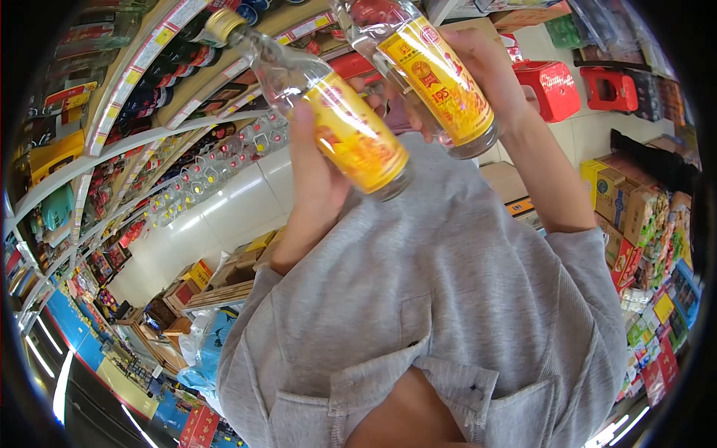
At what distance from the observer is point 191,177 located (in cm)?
134.2

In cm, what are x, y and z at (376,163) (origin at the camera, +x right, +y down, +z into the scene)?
(1.8, -5.8, 19.8)

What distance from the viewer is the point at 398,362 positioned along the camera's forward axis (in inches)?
5.25

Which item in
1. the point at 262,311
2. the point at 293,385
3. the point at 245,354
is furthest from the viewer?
the point at 262,311

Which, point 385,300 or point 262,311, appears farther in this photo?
point 262,311

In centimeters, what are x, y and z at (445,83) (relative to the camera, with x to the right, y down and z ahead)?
(6.7, -11.0, 14.0)

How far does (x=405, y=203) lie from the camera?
28.6 centimetres

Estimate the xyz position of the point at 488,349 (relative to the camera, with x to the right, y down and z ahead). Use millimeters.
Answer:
(97, 88, 132)

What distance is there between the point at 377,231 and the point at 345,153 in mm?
101

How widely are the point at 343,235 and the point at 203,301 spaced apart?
1.445 meters

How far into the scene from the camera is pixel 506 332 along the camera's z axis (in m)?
0.135

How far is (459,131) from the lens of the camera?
0.167 meters

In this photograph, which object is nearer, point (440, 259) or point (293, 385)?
point (293, 385)

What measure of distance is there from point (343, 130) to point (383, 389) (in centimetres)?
19.7

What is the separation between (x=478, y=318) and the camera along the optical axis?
6.05 inches

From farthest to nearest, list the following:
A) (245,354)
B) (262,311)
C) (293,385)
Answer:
1. (262,311)
2. (245,354)
3. (293,385)

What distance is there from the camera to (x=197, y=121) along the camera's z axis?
67.8 cm

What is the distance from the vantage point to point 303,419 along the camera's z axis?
123 mm

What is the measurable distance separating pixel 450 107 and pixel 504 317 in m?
0.170

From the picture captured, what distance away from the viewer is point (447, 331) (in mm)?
148

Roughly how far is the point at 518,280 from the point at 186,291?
249.2cm

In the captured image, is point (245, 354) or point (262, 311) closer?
point (245, 354)

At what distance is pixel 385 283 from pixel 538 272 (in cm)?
14.9
